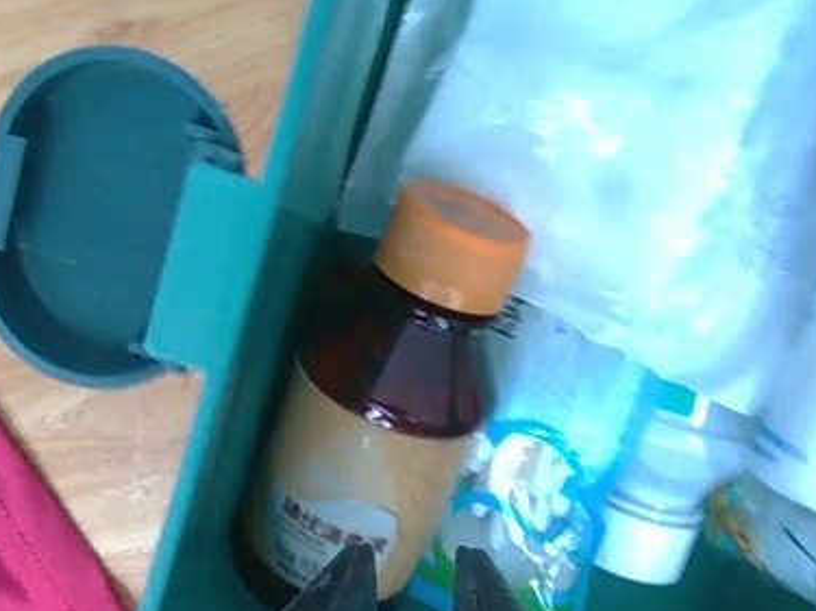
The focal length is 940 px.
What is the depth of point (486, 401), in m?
0.208
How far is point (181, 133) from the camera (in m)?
0.136
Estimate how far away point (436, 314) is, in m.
0.194
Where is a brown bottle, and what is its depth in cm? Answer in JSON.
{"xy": [392, 394], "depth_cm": 19.7}
